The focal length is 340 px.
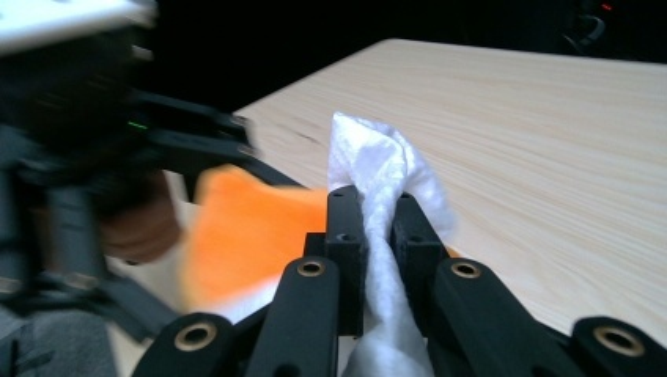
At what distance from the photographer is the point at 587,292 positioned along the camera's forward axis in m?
0.20

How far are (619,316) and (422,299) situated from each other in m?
0.18

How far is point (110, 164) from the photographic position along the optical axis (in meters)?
0.15

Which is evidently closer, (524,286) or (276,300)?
(276,300)

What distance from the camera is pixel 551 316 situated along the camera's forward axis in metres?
0.20

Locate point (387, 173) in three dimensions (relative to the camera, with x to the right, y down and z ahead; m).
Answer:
(0.016, -0.004, 0.099)

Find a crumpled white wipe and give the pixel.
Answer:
(378,157)

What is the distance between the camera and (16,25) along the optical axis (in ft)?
0.37

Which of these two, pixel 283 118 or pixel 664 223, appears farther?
pixel 283 118

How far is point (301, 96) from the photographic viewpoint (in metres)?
0.54

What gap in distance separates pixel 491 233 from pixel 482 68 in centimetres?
32.2

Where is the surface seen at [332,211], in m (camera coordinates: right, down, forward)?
(0.000, 0.006, 0.088)

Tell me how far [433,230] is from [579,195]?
0.814 ft

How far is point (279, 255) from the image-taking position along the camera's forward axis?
4.48 inches

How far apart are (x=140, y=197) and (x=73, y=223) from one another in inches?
1.92

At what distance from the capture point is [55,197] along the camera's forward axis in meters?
0.13

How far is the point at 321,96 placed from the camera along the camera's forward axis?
0.53m

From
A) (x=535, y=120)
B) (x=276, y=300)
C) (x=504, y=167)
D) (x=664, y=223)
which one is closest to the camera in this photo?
(x=276, y=300)
